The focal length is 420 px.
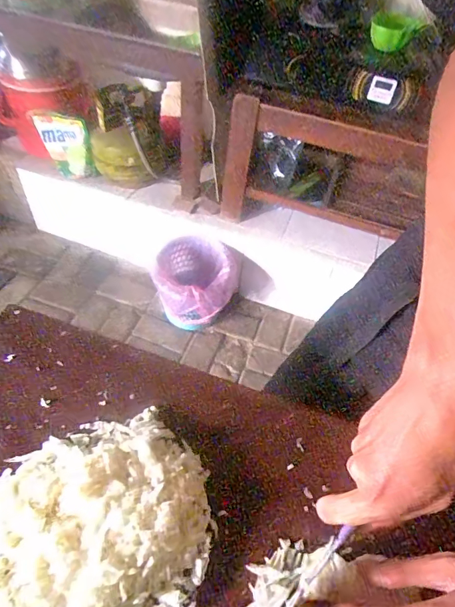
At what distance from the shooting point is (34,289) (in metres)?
1.565

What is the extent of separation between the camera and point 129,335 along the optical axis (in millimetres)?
1503

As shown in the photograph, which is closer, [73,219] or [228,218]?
[228,218]

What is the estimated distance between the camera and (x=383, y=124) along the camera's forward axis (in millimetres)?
1132

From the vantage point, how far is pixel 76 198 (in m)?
1.469

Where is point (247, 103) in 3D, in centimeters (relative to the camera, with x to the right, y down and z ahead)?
(5.5, -53.7, 112.3)

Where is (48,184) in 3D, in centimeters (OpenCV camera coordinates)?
(-64.3, -42.6, 150.0)

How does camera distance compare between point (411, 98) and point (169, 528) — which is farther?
point (411, 98)

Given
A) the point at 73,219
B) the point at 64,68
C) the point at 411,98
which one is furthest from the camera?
the point at 73,219

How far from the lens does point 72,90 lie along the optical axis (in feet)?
4.607

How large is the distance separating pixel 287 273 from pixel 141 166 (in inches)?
24.53

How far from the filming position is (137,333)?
58.01 inches

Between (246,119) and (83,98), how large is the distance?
67.4 cm

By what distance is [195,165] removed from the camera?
1491 millimetres

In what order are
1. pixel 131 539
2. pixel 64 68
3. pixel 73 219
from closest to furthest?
pixel 131 539 → pixel 64 68 → pixel 73 219

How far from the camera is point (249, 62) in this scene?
102.5 centimetres

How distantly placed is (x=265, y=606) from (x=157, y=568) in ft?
0.271

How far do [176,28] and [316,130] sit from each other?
771 millimetres

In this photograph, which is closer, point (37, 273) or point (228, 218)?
point (228, 218)

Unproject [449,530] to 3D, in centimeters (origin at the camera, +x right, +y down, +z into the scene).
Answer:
(15.3, 15.6, 28.8)

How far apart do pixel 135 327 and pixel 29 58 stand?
2.945 ft

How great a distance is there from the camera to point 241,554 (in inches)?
12.69

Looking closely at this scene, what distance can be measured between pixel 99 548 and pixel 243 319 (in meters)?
1.248
